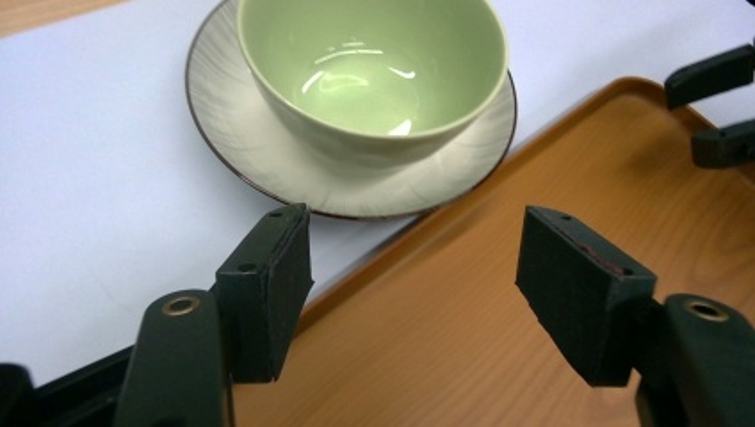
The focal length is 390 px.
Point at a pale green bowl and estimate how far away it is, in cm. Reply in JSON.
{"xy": [374, 61], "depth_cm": 23.9}
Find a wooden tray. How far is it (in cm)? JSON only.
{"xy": [428, 347], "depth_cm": 18.6}
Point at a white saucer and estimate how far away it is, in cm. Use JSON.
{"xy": [269, 150], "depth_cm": 21.0}
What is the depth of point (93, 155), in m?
0.203
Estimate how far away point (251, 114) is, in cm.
21.8
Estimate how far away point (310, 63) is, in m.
0.228
